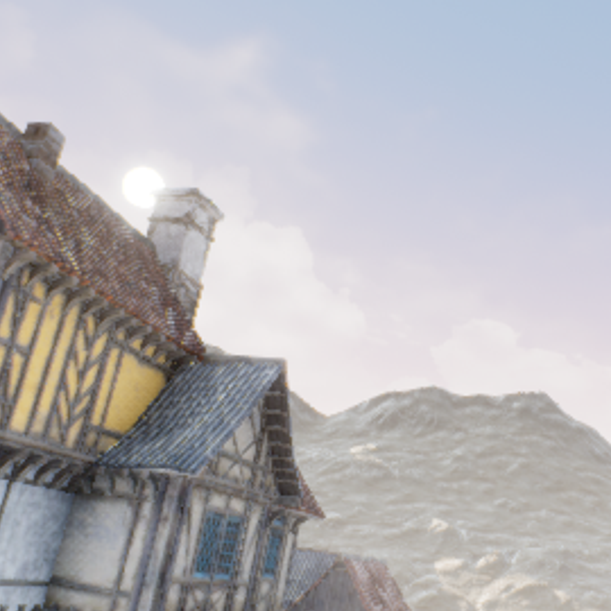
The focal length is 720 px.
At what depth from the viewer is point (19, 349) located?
515 inches

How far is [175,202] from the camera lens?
20.8 m

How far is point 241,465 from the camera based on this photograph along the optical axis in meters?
16.8

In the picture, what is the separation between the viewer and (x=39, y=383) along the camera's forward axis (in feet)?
44.7

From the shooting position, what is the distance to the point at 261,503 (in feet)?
58.1

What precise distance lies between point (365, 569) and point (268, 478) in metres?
15.1

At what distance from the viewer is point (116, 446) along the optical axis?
613 inches

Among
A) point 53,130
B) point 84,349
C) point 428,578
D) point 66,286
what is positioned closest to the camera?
point 66,286

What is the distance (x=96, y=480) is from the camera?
50.9 ft

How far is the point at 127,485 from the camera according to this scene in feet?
49.4

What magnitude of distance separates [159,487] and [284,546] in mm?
7855

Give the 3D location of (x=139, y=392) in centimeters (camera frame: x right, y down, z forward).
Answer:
(-345, 196, 1643)

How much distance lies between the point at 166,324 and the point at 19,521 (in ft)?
16.2

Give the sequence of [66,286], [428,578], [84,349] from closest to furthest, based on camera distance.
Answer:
[66,286] < [84,349] < [428,578]

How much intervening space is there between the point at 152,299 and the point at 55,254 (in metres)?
4.07

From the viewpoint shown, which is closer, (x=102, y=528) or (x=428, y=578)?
(x=102, y=528)

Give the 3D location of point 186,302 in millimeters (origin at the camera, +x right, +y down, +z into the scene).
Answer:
(-3017, -6, 20362)

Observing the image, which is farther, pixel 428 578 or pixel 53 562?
pixel 428 578

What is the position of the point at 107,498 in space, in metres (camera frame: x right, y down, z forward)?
(-3.83, 3.95, 15.23)

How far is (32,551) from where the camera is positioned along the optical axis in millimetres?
14558

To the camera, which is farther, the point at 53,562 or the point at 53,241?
the point at 53,562

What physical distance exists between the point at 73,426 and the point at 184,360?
3667mm

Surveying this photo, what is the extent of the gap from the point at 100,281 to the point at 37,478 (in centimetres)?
387
